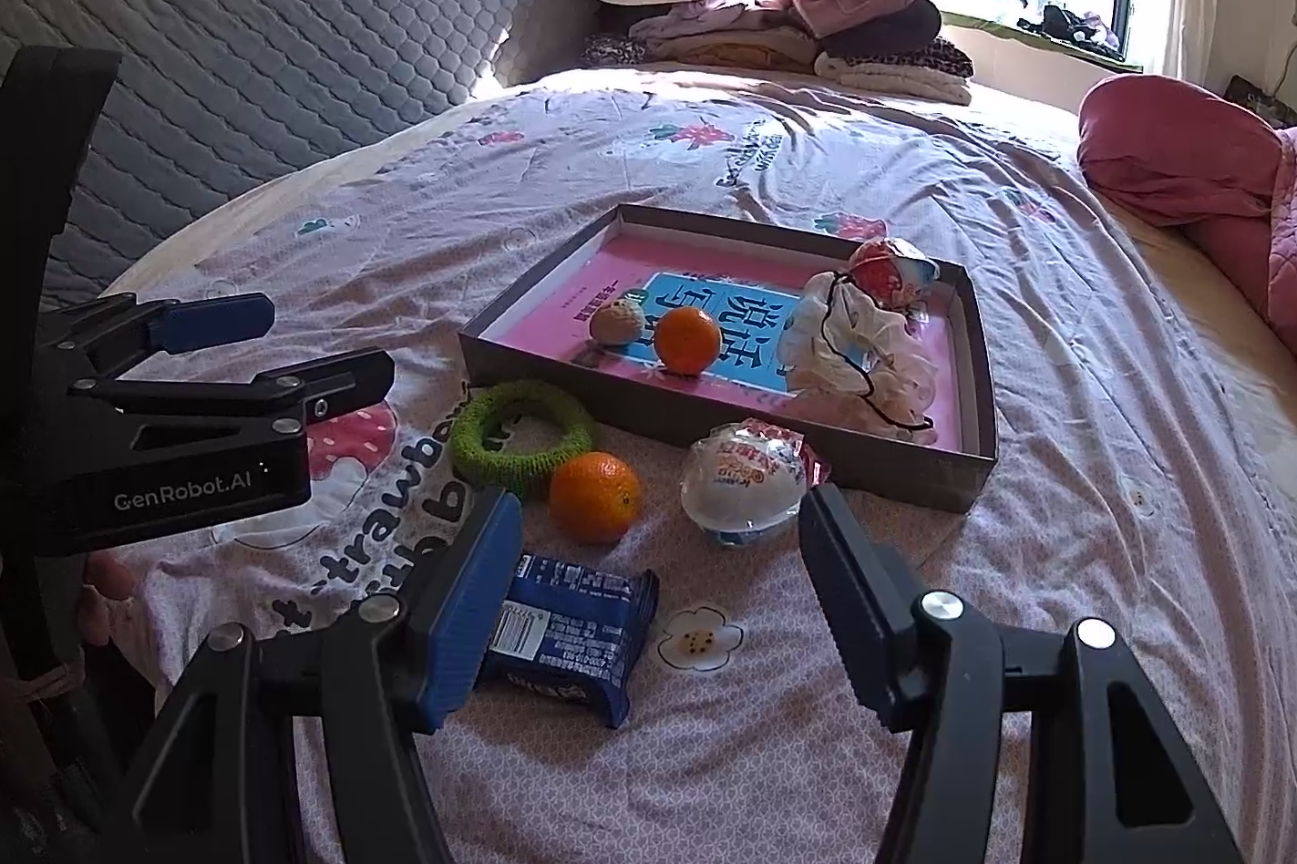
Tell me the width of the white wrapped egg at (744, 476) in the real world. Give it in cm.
5.1

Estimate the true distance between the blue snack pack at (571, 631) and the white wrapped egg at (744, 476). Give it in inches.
3.4

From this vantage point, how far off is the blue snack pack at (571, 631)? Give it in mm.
183

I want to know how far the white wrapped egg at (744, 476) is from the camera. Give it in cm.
20.4

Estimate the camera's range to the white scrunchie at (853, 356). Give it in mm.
281

